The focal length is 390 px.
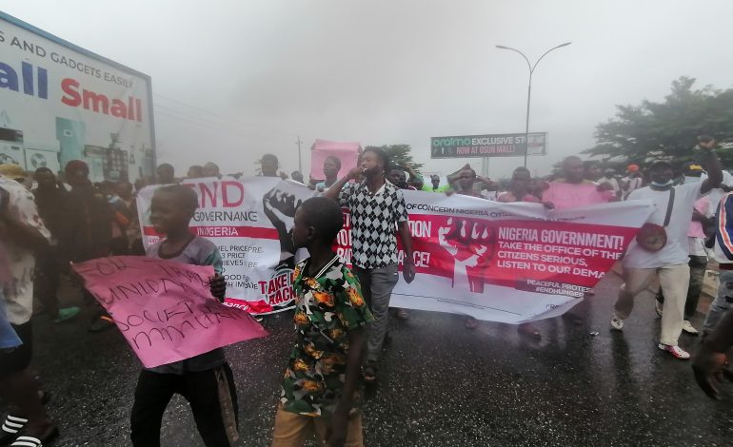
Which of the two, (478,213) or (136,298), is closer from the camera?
(136,298)

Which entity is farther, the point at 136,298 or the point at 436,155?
the point at 436,155

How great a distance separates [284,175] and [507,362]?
10.4ft

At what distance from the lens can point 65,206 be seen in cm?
466

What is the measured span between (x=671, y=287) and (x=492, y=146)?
1510 inches

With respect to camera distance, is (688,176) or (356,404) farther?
(688,176)

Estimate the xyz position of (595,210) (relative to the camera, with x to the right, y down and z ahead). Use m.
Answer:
(2.20, -0.12, 3.74)

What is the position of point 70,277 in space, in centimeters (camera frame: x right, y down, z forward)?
(-404, 74, 532)

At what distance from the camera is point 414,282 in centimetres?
433

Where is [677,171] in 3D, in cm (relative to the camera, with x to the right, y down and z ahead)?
(373, -62, 468)

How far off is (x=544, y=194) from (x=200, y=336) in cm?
434

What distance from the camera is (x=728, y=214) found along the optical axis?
2.32m

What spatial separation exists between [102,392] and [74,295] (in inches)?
138

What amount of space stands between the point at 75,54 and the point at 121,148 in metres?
1.25

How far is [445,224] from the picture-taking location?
13.8 ft

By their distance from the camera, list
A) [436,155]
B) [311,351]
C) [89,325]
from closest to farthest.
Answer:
[311,351]
[89,325]
[436,155]

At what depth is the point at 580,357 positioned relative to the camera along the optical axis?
141 inches

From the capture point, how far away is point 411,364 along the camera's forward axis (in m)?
3.42

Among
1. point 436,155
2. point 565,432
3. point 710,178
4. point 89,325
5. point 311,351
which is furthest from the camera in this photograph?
point 436,155

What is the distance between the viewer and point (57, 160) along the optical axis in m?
4.62

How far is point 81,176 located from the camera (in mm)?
4773

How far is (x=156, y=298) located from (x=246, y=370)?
5.79 feet

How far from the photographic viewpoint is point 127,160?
5555 mm
